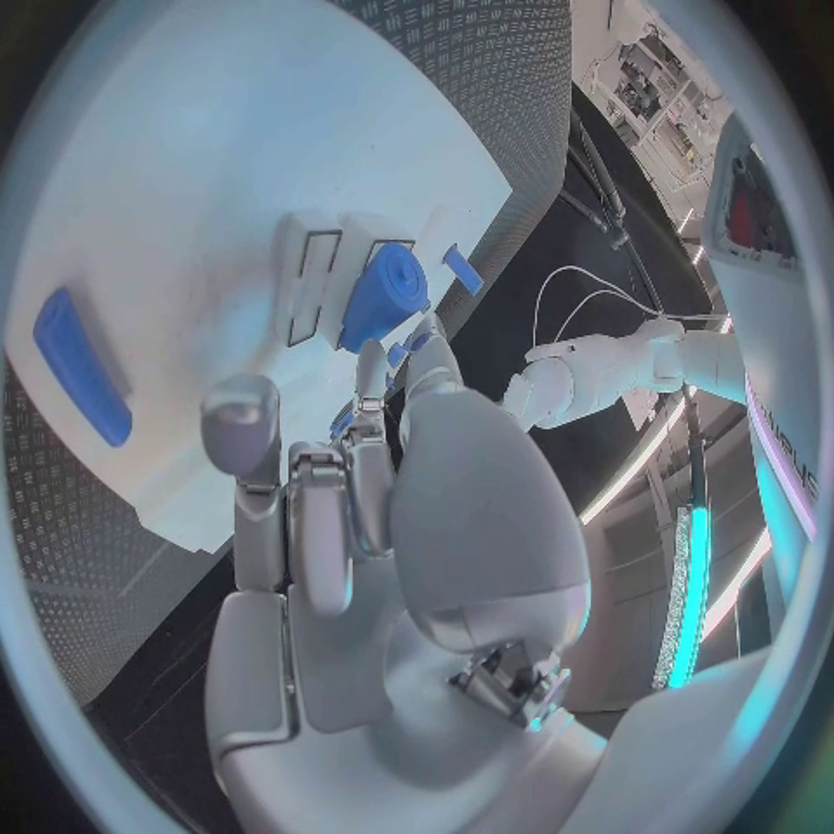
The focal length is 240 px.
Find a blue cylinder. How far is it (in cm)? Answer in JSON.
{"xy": [391, 287], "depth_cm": 11.1}
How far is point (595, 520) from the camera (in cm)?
211.9
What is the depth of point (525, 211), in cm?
33.4
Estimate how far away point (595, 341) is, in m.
0.329
